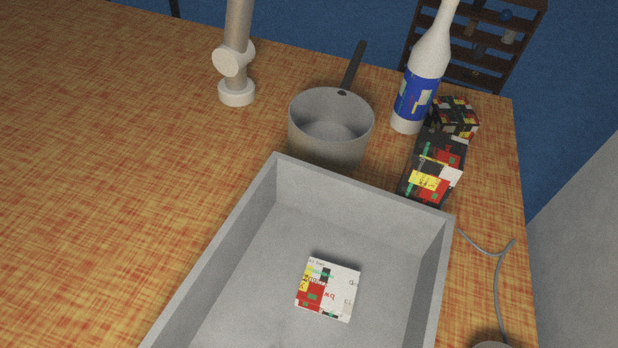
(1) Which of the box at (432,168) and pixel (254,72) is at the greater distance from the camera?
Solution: pixel (254,72)
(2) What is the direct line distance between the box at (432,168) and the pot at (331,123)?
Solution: ~356 mm
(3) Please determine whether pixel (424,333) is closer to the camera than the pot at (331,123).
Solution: yes
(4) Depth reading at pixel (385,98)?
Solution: ~926 mm
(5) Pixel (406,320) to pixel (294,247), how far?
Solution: ~208 mm
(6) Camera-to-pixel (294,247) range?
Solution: ~623 mm
